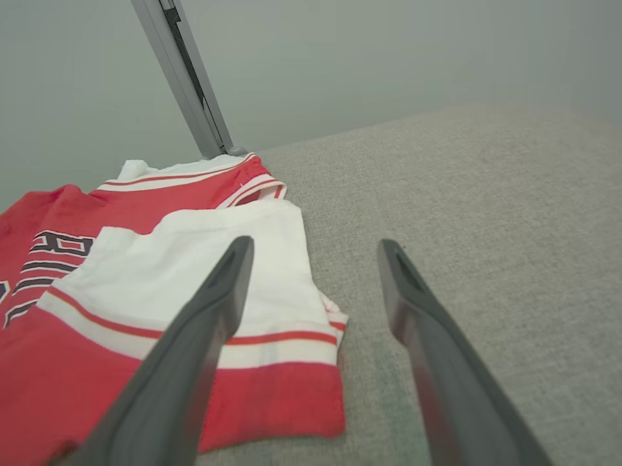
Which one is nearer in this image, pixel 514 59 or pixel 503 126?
pixel 503 126

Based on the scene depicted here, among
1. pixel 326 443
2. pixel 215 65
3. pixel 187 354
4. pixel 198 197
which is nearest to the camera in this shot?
pixel 187 354

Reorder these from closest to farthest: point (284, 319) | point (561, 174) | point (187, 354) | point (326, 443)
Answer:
point (187, 354) → point (326, 443) → point (284, 319) → point (561, 174)

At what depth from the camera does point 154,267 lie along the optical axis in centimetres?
18.3

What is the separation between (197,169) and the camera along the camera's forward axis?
0.309 meters

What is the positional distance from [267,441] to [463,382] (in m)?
0.091

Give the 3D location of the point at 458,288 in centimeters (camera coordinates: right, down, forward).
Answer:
(7.3, 2.8, 15.6)

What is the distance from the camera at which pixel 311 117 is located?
0.607 meters

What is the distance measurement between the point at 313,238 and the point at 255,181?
0.079 metres

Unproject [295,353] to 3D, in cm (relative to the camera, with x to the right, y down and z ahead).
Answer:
(-0.6, 5.0, 13.2)

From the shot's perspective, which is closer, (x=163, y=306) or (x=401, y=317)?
(x=401, y=317)

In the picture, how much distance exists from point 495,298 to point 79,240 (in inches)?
10.78

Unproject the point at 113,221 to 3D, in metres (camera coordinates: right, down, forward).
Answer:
(-0.154, -0.009, 0.249)

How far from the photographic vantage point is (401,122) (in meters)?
0.332

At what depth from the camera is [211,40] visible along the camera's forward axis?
0.517 metres

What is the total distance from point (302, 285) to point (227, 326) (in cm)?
8.4

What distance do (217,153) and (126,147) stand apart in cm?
16.7

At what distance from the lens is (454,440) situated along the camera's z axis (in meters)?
0.057

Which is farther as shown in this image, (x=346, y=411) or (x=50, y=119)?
(x=50, y=119)

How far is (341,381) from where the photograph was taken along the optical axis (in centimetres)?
13.3

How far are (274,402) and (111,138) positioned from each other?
2.075 ft

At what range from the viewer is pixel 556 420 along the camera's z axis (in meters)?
0.109

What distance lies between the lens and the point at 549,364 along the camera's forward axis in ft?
0.405
